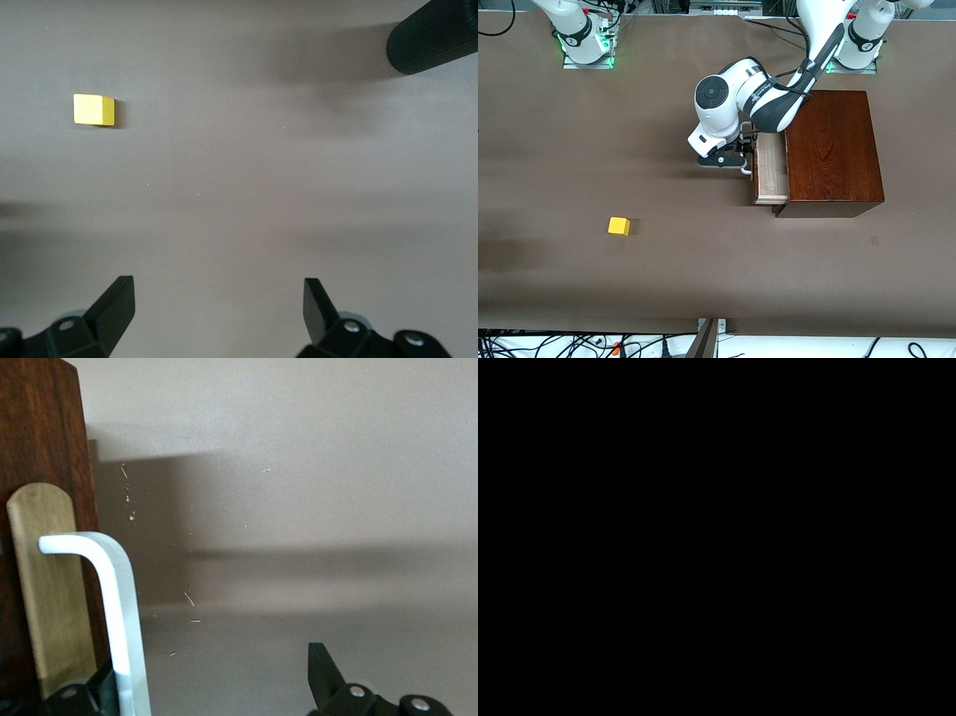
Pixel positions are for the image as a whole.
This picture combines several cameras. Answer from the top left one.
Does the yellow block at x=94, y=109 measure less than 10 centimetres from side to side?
yes

